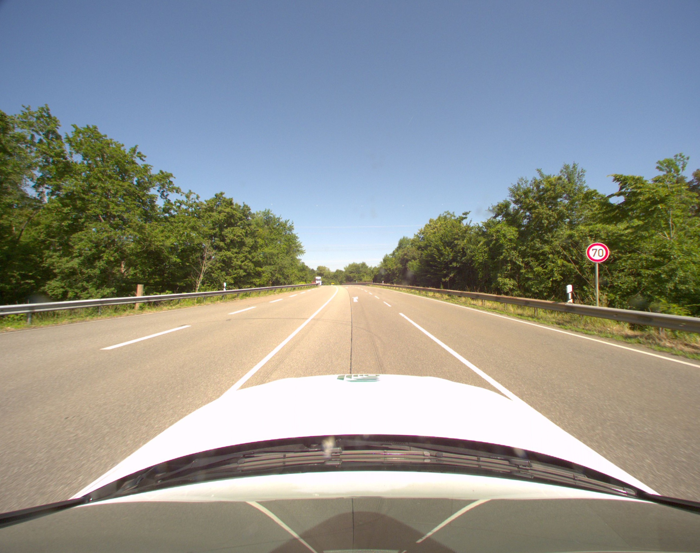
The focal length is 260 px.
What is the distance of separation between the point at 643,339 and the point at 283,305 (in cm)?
1409

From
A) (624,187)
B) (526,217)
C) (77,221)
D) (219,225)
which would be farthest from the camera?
(219,225)

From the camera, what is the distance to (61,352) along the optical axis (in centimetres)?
566

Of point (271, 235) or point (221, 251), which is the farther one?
point (271, 235)

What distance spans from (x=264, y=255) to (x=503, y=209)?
35.5 m

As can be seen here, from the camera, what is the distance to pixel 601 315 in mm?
6973

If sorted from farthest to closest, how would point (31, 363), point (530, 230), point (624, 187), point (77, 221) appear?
point (77, 221), point (530, 230), point (624, 187), point (31, 363)

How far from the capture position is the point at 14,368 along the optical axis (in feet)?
15.3

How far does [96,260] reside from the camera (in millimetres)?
20887

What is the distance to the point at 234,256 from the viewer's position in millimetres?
35469

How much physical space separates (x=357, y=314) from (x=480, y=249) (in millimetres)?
12715

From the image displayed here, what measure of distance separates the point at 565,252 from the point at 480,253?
5.05 meters

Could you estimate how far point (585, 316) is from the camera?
798 centimetres

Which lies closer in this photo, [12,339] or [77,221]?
[12,339]

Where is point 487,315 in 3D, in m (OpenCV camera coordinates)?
(5.16, 1.56, 10.19)

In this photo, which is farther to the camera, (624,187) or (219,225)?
(219,225)

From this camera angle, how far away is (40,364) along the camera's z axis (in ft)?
15.7

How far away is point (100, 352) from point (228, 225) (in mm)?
34783

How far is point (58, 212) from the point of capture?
71.1 ft

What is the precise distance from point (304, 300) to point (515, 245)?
15.1 m

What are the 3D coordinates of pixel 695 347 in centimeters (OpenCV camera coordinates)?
(680, 143, 523)

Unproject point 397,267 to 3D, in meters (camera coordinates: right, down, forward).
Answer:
(8.42, -1.50, 51.58)

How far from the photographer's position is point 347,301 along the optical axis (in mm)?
17680
